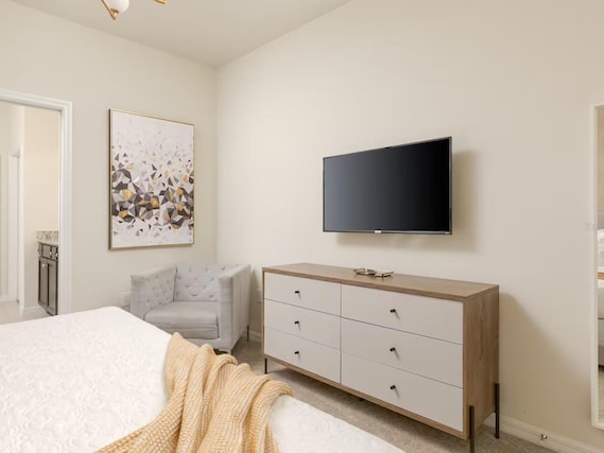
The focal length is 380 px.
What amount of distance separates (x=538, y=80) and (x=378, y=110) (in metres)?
0.97

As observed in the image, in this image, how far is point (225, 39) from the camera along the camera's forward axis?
135 inches

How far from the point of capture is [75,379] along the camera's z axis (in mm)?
1276

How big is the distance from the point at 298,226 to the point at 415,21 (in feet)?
5.65

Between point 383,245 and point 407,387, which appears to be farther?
point 383,245

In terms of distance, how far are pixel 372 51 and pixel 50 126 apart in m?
4.01

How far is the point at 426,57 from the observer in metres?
2.44

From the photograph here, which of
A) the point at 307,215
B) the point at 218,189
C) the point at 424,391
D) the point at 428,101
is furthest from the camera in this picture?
the point at 218,189

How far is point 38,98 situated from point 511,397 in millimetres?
3858

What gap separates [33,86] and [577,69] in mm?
3618

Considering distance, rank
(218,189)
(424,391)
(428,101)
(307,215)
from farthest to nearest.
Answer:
1. (218,189)
2. (307,215)
3. (428,101)
4. (424,391)

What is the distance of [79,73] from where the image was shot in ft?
10.2

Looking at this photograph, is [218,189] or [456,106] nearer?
[456,106]

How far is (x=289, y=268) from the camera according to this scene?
281cm

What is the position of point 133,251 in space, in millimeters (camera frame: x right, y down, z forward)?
(-1583, 239, 3473)

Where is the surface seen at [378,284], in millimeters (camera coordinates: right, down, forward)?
(434, 333, 2158)

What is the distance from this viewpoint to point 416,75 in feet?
8.16

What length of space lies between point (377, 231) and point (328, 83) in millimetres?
1289

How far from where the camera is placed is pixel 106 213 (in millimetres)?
3307

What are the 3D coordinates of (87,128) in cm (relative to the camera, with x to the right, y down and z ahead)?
(-185, -84, 319)

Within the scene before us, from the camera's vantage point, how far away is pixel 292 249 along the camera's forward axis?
3.30m

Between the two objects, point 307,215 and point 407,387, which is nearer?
point 407,387

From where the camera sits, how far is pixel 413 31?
8.20 feet
